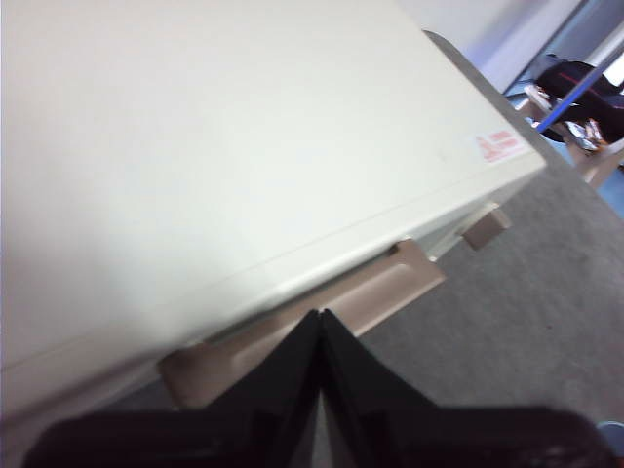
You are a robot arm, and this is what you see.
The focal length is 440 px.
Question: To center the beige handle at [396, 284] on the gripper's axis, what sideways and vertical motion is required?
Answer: 3.4 centimeters right / 2.2 centimeters down

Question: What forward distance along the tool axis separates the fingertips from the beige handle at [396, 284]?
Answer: 7.8 centimeters

